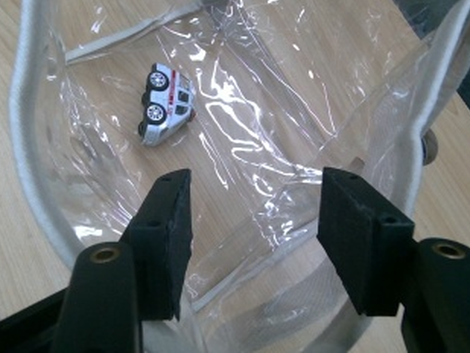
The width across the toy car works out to 39mm.
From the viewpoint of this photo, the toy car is 252mm away.
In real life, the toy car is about 56mm long.
